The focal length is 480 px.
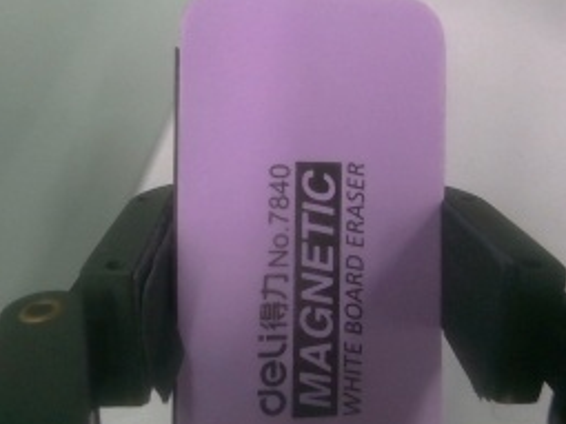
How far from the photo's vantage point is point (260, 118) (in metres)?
0.09

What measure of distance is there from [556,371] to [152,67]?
5.81 inches

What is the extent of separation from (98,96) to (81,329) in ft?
0.34

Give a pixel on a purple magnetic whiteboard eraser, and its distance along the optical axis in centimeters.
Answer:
[309, 225], 8.7 centimeters

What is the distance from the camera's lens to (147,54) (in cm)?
16.3

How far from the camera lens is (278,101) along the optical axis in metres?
0.09

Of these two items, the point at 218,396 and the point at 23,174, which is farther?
the point at 23,174

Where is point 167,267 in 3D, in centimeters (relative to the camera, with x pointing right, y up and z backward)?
(-2.0, -0.9, -8.1)

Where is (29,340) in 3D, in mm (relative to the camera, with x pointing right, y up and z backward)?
(-32, -16, -60)

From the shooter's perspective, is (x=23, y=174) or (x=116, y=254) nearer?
(x=116, y=254)

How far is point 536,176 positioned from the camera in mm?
188

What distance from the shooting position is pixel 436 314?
0.301 ft

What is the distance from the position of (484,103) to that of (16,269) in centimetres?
17.8

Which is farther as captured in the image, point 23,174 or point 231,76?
point 23,174

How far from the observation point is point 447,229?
0.295ft

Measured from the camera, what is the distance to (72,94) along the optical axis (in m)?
0.14

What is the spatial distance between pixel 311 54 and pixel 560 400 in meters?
0.07

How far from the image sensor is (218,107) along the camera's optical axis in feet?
0.28
